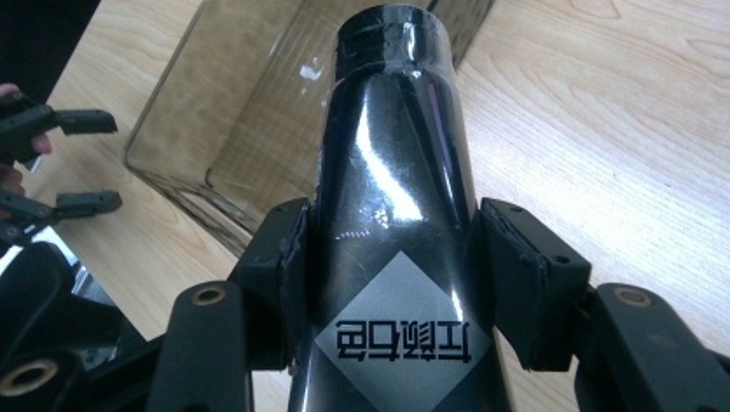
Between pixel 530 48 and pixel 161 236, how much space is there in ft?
1.074

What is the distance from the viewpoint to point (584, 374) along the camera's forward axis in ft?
0.227

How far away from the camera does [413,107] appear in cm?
9.4

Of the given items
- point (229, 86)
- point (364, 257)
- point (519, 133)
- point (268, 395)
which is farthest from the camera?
point (229, 86)

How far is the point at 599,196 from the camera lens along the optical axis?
218mm

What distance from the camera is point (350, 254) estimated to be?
85 mm

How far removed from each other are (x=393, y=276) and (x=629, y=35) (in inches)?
9.30

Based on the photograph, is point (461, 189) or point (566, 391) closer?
point (461, 189)

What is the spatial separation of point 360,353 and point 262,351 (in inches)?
0.77

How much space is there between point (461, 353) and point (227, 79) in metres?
0.284

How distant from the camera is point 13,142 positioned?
0.290 metres

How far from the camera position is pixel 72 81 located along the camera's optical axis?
0.416m

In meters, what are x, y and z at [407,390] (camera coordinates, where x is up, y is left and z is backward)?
(-0.036, -0.008, -0.075)

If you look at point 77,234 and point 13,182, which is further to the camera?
point 77,234

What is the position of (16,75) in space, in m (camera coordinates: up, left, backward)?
(0.331, 0.887, -0.954)

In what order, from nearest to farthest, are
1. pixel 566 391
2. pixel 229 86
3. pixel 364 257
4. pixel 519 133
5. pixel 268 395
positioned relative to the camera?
pixel 364 257, pixel 566 391, pixel 519 133, pixel 268 395, pixel 229 86

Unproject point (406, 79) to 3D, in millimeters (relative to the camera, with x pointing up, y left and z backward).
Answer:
(32, -10, -96)

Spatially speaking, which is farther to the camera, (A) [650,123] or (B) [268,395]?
(B) [268,395]

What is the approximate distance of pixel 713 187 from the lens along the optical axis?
0.200m

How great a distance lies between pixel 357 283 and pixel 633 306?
0.050 metres

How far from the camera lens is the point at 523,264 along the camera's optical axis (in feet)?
0.249

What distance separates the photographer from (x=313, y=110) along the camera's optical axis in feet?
0.968

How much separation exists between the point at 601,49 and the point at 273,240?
9.52 inches
